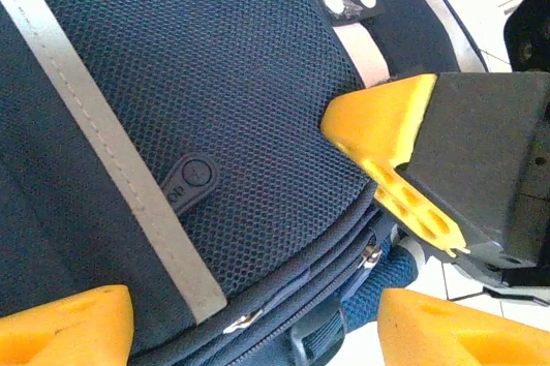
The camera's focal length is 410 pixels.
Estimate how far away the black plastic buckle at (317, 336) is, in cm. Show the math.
True span ≈ 2.9 cm
Edges: (293, 359), (343, 313)
Apparent span = √((343 − 293)² + (359 − 313)²) = 68 px
Depth = focal length × true span ÷ apparent span = 410 × 2.9 ÷ 68 = 17.5 cm
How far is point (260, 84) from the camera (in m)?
0.141
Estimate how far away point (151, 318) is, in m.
0.105
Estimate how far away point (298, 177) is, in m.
0.136
